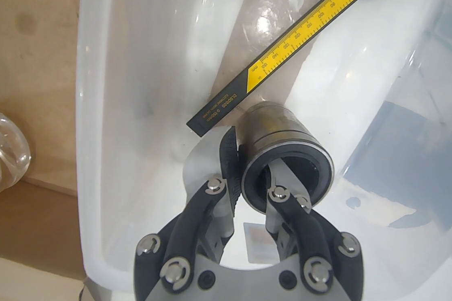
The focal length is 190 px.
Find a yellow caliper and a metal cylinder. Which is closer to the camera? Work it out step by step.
Yellow caliper: pixel (304, 29), depth ~ 12.9 cm
Metal cylinder: pixel (284, 138), depth ~ 10.8 cm
Compare the depths: 10.8 < 12.9
Answer: metal cylinder
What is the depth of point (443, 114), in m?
0.175
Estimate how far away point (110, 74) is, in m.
0.134
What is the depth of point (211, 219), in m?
0.086
